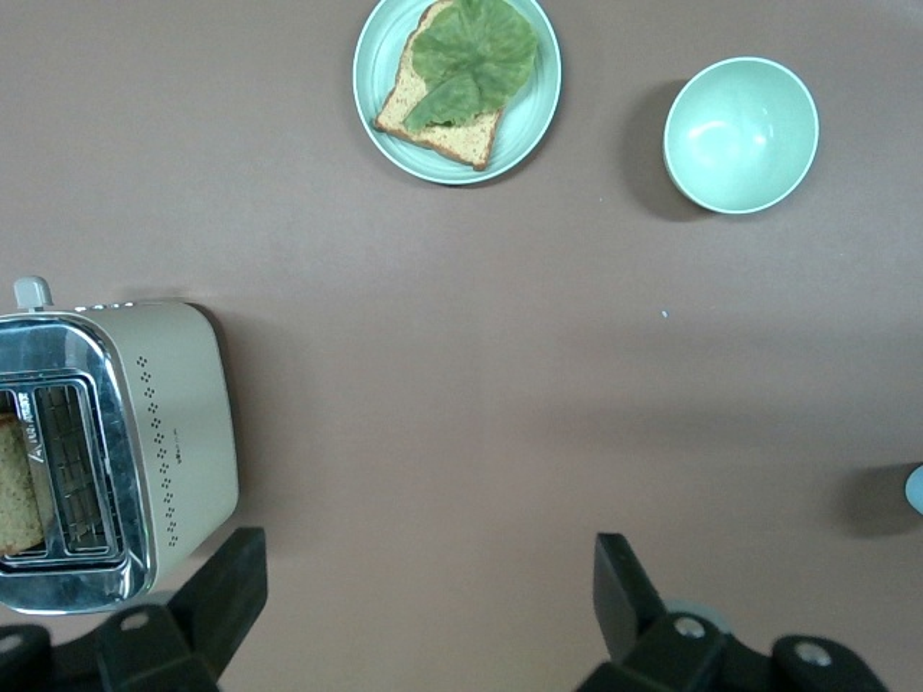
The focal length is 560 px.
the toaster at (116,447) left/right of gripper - Left.
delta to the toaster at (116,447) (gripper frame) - 26.6 cm to the left; 3.7 cm down; 27.1 cm forward.
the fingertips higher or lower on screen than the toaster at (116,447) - Lower.
